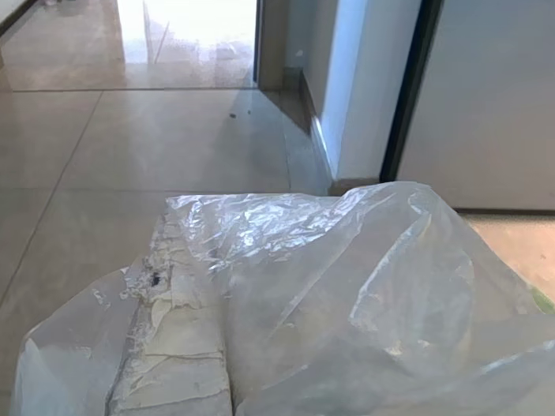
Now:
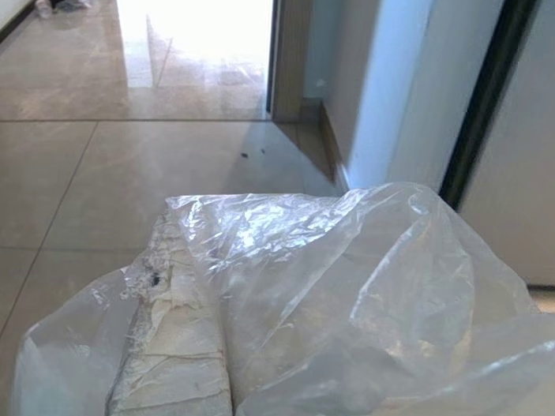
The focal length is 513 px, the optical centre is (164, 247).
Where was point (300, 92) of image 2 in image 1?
[282, 63]
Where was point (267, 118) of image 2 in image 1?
[254, 86]
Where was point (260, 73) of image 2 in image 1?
[248, 49]
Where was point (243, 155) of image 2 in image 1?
[232, 115]
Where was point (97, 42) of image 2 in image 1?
[99, 25]
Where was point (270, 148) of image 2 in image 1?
[256, 110]
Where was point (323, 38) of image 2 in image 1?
[301, 12]
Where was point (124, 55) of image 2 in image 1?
[123, 37]
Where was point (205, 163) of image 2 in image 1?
[198, 122]
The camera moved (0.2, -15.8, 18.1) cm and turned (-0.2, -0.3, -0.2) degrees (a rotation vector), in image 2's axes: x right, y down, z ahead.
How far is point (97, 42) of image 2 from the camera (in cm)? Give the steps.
Match in image 1: (99, 25)
Lens distortion: small
Without the rotation = (99, 25) rotated by (0.2, 0.3, 0.2) degrees = (102, 23)
Shift in y = 23 − 42 = -19 px
Pixels from centre = 23 − 247 = -224 px
Depth = (focal length × move down − pixels from centre × move ahead) ÷ shift = (513 × (-15.8) − (-224) × 18.1) ÷ (-19) = (-8105.4 − (-4054.4)) ÷ (-19) = -4051 ÷ (-19) = 213.2 cm
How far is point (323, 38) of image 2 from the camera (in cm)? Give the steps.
Match in image 1: (301, 12)
Lens distortion: small
Without the rotation = (301, 12) rotated by (0.2, 0.3, 0.2) degrees = (305, 10)
Shift in y = 10 − 38 = -28 px
Pixels from centre = 10 − 247 = -237 px
Depth = (focal length × move down − pixels from centre × move ahead) ÷ shift = (513 × (-15.8) − (-237) × 18.1) ÷ (-28) = (-8105.4 − (-4289.7)) ÷ (-28) = -3815.7 ÷ (-28) = 136.3 cm
